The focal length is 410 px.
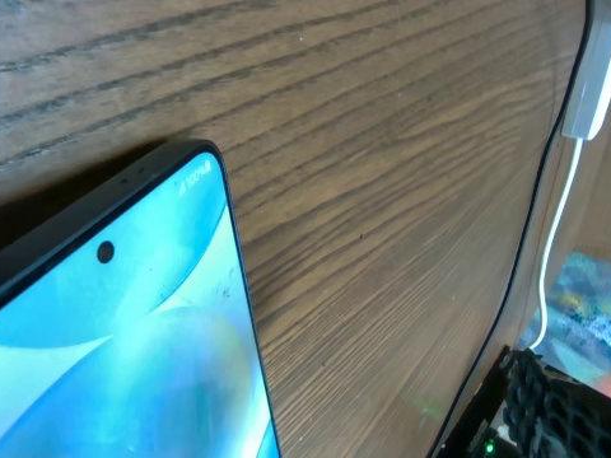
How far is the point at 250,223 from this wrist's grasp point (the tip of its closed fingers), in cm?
4.6

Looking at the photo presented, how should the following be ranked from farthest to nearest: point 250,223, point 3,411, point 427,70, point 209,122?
point 427,70 > point 250,223 > point 209,122 > point 3,411

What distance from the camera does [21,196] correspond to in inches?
2.90

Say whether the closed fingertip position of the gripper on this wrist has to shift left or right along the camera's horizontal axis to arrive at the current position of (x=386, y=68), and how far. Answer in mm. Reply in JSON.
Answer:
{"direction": "right", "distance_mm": 26}

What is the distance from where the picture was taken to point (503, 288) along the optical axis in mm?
410

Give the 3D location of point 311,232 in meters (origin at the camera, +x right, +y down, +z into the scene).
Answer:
(0.002, 0.001, 0.140)

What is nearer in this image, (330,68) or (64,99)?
(64,99)

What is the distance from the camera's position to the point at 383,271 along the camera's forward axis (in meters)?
0.192

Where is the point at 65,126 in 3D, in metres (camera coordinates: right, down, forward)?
(-0.043, -0.019, 0.076)

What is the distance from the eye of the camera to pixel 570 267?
83.2 centimetres

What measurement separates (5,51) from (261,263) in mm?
79

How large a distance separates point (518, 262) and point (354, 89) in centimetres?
35.9

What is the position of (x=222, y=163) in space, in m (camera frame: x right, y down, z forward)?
(-0.018, -0.014, 0.089)

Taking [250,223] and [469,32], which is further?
[469,32]

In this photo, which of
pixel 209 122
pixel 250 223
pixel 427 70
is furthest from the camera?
pixel 427 70

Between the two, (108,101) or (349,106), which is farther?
(349,106)

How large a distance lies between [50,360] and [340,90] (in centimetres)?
10.3

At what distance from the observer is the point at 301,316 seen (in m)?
0.152

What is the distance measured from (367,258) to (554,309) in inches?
35.80

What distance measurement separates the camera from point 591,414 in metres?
0.068

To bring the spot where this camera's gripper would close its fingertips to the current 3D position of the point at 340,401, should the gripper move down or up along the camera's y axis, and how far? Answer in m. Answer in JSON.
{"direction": "down", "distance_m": 0.050}

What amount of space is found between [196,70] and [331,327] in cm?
11.6

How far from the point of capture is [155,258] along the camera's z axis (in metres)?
0.080

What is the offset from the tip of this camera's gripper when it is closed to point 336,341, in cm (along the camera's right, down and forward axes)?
(1.2, 1.5, 8.3)

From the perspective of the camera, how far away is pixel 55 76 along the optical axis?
0.072 meters

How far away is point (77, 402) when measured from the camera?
72 mm

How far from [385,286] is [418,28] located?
112mm
